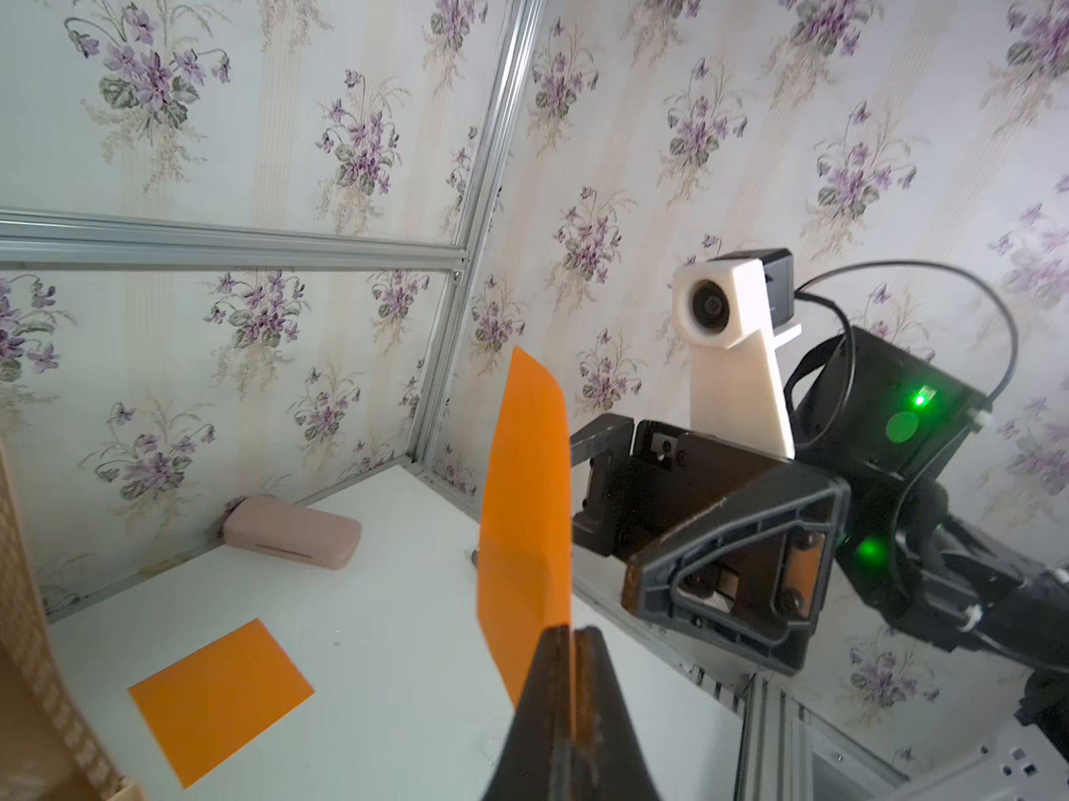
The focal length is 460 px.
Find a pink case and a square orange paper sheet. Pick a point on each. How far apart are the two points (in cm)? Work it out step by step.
Pink case: pixel (266, 526), depth ≈ 62.7 cm
Square orange paper sheet: pixel (213, 701), depth ≈ 46.2 cm
Offset across the image ≈ 13.4 cm
Depth offset = 62.7 - 46.2 = 16.5 cm
Total distance = √(offset across the image² + depth offset²) = √(13.4² + 16.5²) = 21.3 cm
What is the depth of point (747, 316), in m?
0.190
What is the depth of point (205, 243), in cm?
45.7
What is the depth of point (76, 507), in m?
0.483
